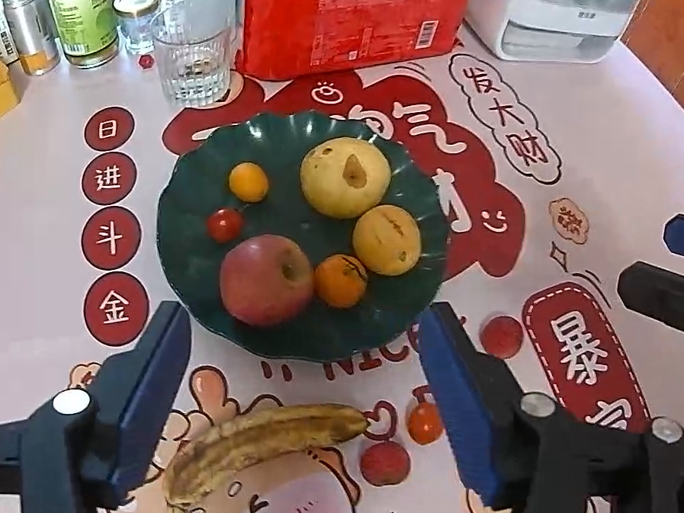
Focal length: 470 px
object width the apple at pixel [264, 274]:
6.4 centimeters.
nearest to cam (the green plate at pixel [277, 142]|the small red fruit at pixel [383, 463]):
The small red fruit.
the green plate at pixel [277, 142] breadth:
23.6 centimeters.
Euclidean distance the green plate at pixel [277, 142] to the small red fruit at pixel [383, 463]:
29.2 centimeters.
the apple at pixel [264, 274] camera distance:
30.8 centimeters.
